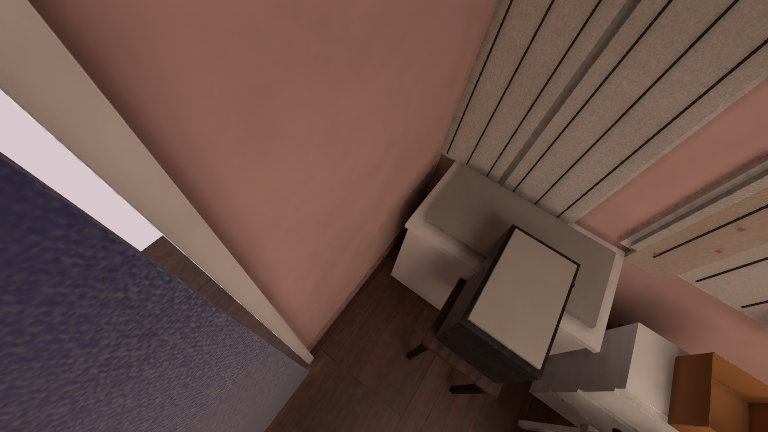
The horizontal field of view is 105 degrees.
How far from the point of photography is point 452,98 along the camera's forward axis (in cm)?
153.4

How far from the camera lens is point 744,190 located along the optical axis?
3.948 feet

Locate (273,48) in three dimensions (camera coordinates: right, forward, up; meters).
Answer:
(-0.172, 0.462, 0.260)

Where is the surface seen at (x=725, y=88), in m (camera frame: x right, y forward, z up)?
(1.197, 1.042, 0.447)

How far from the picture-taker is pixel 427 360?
213.0 centimetres

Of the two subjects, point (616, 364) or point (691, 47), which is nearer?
point (691, 47)

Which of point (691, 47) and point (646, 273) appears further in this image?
point (646, 273)

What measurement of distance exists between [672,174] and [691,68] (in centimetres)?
52.8

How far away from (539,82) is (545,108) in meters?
0.131

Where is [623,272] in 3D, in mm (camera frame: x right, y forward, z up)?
(1544, 1917, -364)

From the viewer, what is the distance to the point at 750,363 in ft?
5.975

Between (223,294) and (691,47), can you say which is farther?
(223,294)

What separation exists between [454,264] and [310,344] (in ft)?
3.677

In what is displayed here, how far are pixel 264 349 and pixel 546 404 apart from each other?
82.84 inches

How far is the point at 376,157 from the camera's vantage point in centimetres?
109.8

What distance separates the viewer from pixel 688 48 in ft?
3.363

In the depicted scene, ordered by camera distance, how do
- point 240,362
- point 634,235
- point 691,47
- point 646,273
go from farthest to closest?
1. point 646,273
2. point 634,235
3. point 691,47
4. point 240,362

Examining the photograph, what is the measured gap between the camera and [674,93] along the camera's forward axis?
1.129 meters

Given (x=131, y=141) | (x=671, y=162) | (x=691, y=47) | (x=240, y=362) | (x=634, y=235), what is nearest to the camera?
(x=131, y=141)

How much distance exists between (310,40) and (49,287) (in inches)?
18.80

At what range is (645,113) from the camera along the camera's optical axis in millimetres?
1223

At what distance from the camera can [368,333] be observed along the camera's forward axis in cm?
217.9

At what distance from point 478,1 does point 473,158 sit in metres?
0.951
